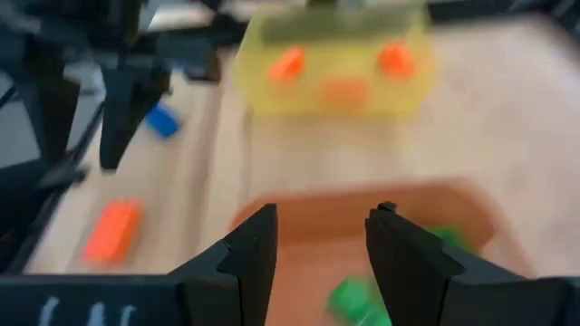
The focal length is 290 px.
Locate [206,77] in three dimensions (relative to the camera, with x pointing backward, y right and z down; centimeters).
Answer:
(-24.1, -6.9, -7.1)

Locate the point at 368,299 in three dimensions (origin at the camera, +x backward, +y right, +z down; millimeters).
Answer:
(-222, 59, 103)

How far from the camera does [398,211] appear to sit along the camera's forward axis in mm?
255

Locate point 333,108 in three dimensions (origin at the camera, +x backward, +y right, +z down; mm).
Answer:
(-385, 56, -73)

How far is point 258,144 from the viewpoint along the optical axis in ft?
1.25

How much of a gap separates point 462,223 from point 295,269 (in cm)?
15.1

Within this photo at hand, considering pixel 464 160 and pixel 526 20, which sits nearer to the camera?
pixel 464 160

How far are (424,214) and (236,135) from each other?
247 millimetres

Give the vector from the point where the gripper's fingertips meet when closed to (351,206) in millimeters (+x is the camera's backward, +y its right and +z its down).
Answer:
(-139, 41, 18)

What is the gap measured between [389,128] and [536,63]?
0.27 metres

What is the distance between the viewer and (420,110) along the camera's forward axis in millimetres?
395

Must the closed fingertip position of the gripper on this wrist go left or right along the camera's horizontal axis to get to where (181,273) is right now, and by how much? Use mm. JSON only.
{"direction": "left", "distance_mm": 33}

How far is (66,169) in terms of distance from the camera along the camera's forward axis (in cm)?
37.4

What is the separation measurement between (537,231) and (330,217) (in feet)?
0.68

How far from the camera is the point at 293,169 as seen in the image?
35.1 centimetres

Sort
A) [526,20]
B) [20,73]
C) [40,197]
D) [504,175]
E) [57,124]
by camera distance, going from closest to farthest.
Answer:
1. [20,73]
2. [57,124]
3. [504,175]
4. [40,197]
5. [526,20]

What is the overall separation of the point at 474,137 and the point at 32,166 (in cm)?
57.4

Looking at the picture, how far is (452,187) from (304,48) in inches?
13.92

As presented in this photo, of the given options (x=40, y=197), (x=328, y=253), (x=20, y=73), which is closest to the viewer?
(x=20, y=73)

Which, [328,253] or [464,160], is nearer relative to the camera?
[328,253]

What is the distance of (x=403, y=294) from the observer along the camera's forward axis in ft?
0.25

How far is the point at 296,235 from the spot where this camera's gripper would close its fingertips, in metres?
0.17

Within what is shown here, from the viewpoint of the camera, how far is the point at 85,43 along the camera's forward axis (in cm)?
19.5

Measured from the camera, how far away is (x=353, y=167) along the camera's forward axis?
0.35 m

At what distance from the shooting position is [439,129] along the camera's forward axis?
0.37 meters

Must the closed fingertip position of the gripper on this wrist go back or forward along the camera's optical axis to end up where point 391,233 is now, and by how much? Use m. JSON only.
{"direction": "back", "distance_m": 0.027}

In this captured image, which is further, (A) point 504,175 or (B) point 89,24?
(A) point 504,175
